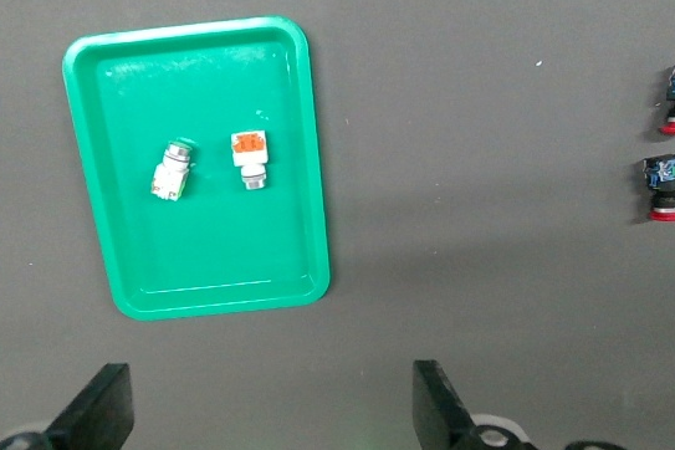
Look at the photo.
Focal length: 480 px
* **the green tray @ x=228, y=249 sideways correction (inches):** left 3.3
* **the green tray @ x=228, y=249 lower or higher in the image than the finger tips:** higher
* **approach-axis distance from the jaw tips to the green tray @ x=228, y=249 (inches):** 16.9
